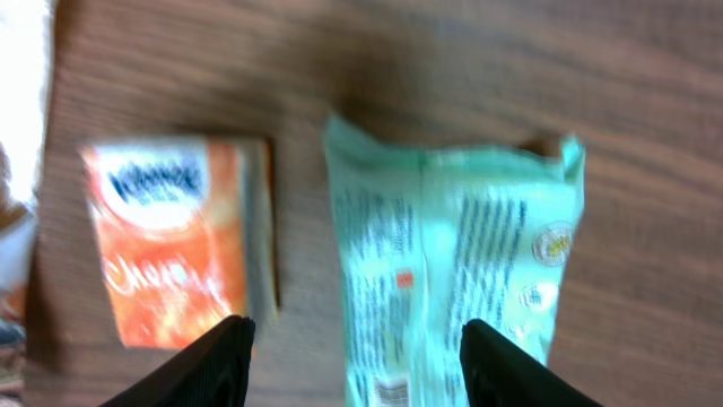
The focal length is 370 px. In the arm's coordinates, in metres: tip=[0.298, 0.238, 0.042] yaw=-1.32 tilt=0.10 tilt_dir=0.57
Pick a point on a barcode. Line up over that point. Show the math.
Barcode: pixel (392, 389)
Spot straight below the gripper: (360, 286)
Error right in the picture ≈ 0.012 m
Error up in the picture ≈ -0.041 m
Picture right, in the arm's axes = (cos(yaw), sin(yaw)) = (cos(-1.32), sin(-1.32)) = (0.248, -0.969)
Picture up, in the arm's axes = (-sin(yaw), cos(yaw)) = (0.969, 0.248)
Move = error right * picture right + error up * picture up = 0.012 * (0.248, -0.969) + (-0.041) * (0.969, 0.248) = (-0.037, -0.022) m
New position = tip + move = (0.298, 0.238) + (-0.037, -0.022) = (0.261, 0.216) m
Distance to move = sqrt((-0.037)^2 + (-0.022)^2) = 0.043 m
Already lined up (within 0.02 m)? 0.043 >= 0.02, so no
